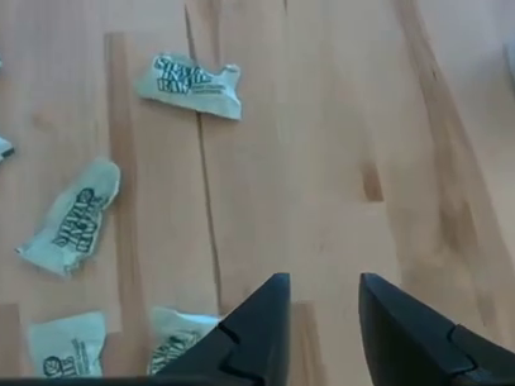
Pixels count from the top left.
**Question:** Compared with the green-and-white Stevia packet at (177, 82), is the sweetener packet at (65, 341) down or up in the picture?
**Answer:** Down.

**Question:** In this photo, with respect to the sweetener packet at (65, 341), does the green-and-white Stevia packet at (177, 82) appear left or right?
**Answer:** Right.

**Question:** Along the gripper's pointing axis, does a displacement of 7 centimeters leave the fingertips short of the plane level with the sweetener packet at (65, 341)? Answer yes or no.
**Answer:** No.

